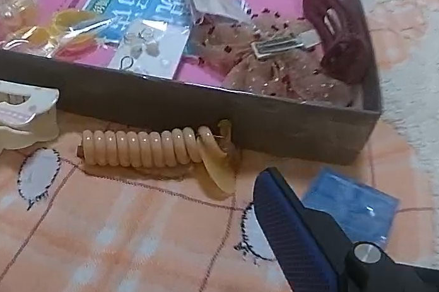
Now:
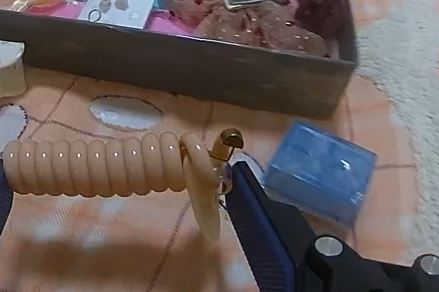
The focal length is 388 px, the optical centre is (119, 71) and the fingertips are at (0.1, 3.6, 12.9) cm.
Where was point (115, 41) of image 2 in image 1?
[147, 90]
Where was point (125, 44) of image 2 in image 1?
[157, 92]
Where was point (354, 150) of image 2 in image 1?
[377, 196]
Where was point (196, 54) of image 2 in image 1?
[226, 104]
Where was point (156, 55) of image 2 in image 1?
[187, 104]
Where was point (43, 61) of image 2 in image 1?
[75, 106]
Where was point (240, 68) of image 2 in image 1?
[269, 118]
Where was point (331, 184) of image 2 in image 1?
[356, 228]
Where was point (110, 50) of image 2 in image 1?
[142, 96]
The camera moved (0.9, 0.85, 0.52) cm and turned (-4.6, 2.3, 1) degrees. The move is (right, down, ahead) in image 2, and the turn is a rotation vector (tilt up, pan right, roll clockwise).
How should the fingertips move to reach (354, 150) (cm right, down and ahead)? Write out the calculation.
In image 1: (377, 196)
Lens distortion: too large to triangulate
Estimated depth: about 13.2 cm
Right of the camera: about 9.4 cm
Down from the camera: about 3.2 cm
Offset = (right, down, depth) - fingertips = (9.4, 3.2, 13.2) - (0.1, 3.6, 12.9) = (9.3, -0.4, 0.3) cm
Would the fingertips close on that exact spot? no
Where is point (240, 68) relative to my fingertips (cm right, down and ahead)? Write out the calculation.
In image 1: (269, 118)
Lens distortion: too large to triangulate
Estimated depth: about 16.9 cm
Right of the camera: about 5.5 cm
Down from the camera: about -0.1 cm
Offset = (right, down, depth) - fingertips = (5.5, -0.1, 16.9) - (0.1, 3.6, 12.9) = (5.4, -3.7, 4.0) cm
Would the fingertips close on that exact spot? no
